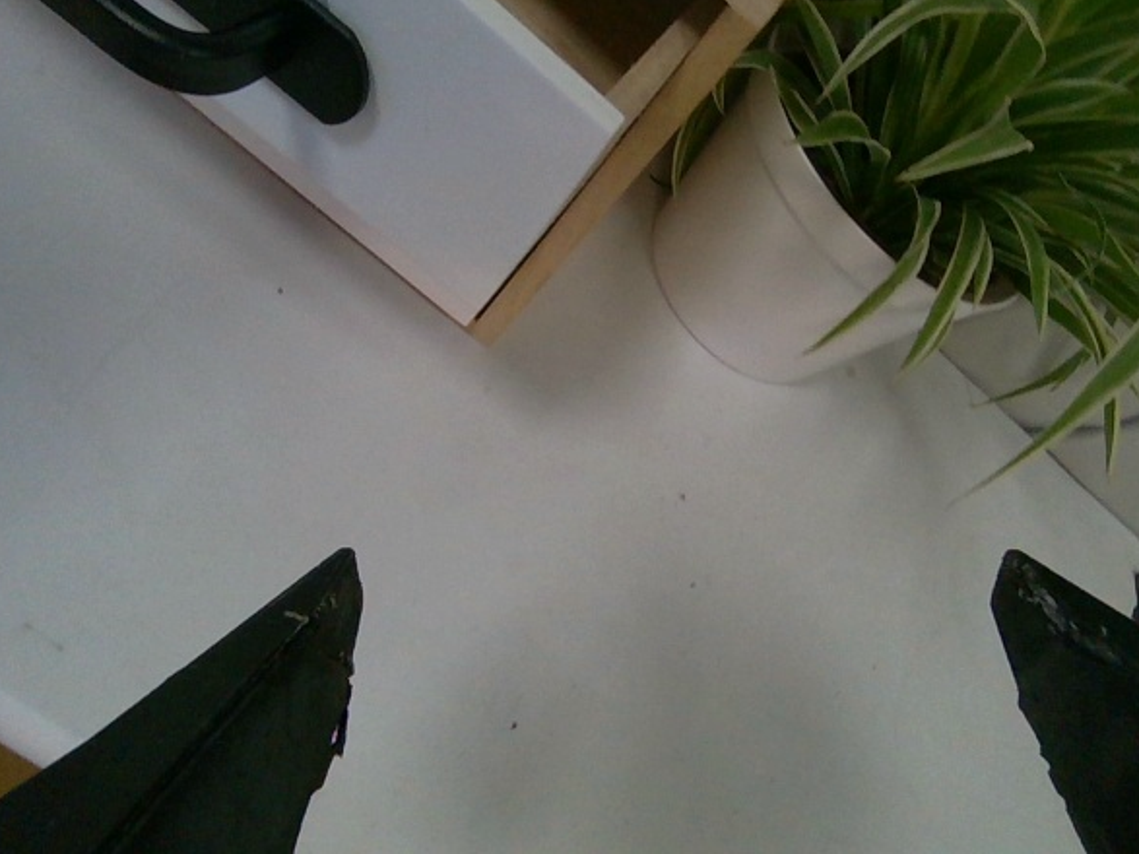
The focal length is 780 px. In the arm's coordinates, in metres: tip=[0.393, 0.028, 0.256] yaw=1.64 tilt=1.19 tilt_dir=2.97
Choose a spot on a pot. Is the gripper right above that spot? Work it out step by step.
Pot: at (755, 253)
Going straight down, the gripper lands at: (275, 778)
Error right in the picture: about 0.150 m
Error up in the picture: about 0.236 m
Picture right, in the arm's axes = (cos(yaw), sin(yaw)) = (cos(1.64), sin(1.64)) = (-0.069, 0.998)
Picture up, in the arm's axes = (-sin(yaw), cos(yaw)) = (-0.998, -0.069)
Move = error right * picture right + error up * picture up = 0.150 * (-0.069, 0.998) + 0.236 * (-0.998, -0.069) = (-0.246, 0.133) m
Goal = tip + move = (0.393, 0.028) + (-0.246, 0.133) = (0.147, 0.161) m
Length of the move = sqrt((-0.246)^2 + 0.133^2) = 0.280 m
Lined up (within 0.02 m)? 0.280 >= 0.02, so no
